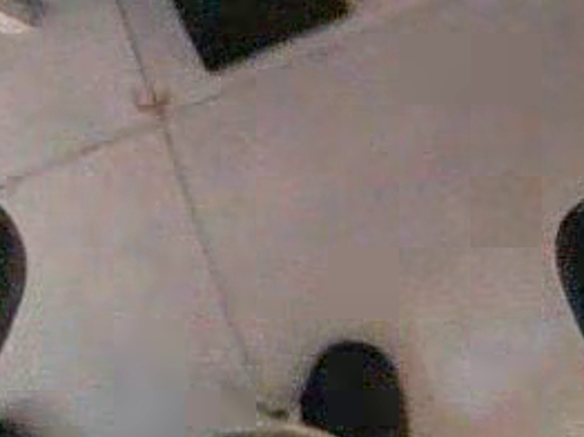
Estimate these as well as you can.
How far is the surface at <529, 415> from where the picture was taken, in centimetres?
63.1 centimetres, roughly.
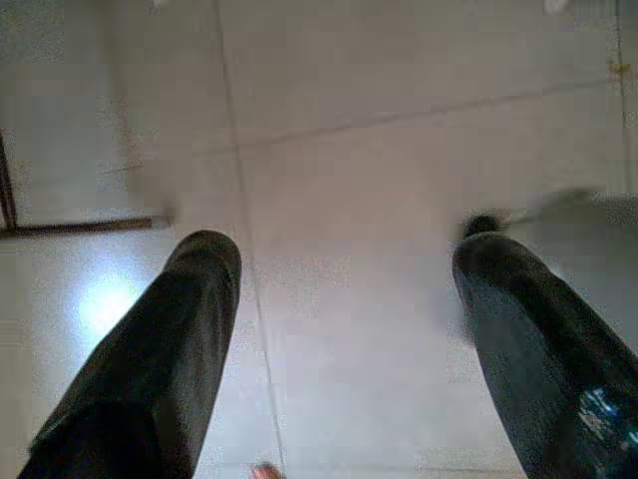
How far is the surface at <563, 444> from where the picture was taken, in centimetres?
6.2 centimetres, roughly.
